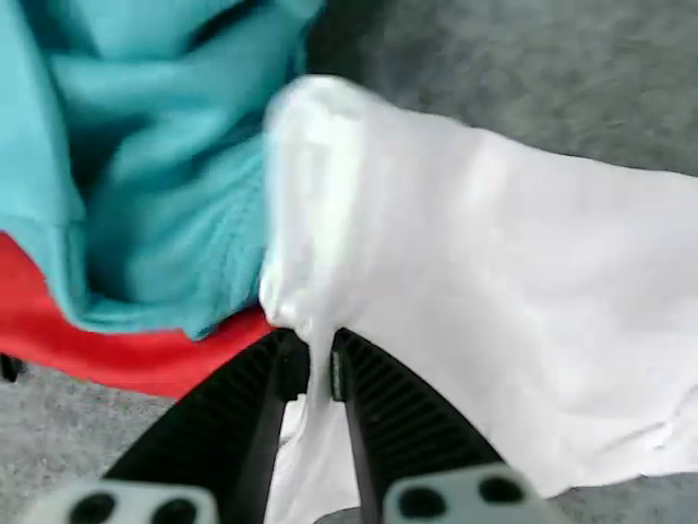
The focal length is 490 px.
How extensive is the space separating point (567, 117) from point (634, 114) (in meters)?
0.022

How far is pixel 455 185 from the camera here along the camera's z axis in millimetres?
153

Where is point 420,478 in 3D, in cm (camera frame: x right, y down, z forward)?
(1.3, 3.5, 7.7)

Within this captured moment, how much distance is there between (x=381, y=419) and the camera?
95mm

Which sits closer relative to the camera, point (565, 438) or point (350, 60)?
point (350, 60)

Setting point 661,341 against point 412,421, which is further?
point 661,341

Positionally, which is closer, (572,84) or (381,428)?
(381,428)

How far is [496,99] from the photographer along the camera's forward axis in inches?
6.33

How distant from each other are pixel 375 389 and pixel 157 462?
42 mm

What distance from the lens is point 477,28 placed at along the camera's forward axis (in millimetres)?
152

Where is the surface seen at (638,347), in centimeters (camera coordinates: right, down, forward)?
(10.5, 3.2, 17.3)

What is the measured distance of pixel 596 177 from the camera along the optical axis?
157mm

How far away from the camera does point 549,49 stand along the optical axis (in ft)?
0.508

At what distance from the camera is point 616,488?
0.236 meters

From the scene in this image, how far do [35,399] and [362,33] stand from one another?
0.633ft

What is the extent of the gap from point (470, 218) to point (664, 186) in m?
0.066

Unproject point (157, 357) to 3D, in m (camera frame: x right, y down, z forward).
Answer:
(-0.061, 0.035, 0.170)

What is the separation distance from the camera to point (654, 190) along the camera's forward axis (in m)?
0.160

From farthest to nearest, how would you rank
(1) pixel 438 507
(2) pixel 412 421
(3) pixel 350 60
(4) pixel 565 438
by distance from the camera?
(4) pixel 565 438
(3) pixel 350 60
(2) pixel 412 421
(1) pixel 438 507

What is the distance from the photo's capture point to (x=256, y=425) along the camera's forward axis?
9.3 centimetres

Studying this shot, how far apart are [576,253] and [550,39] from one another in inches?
2.66

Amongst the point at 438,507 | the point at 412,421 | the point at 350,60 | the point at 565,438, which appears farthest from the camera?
the point at 565,438

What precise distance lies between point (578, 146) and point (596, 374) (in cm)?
8.0
